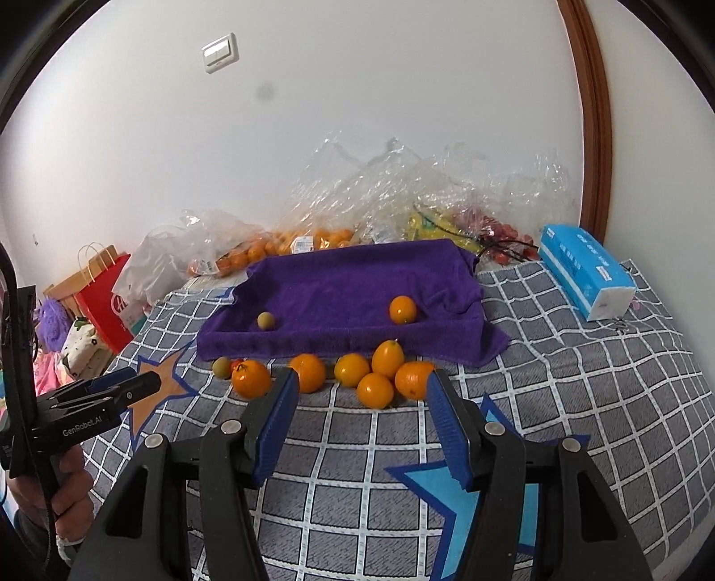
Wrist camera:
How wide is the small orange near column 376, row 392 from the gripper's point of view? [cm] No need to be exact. About 3 cm, judging by the image.
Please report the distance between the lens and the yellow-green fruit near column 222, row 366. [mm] Close to 294 mm.
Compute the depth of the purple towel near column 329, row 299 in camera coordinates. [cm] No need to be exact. 40 cm from the camera.
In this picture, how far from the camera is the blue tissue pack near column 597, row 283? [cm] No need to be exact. The depth is 24 cm.
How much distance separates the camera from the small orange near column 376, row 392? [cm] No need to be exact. It's about 23 cm away.
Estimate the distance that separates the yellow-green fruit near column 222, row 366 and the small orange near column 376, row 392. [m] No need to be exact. Around 0.19 m, point to point.
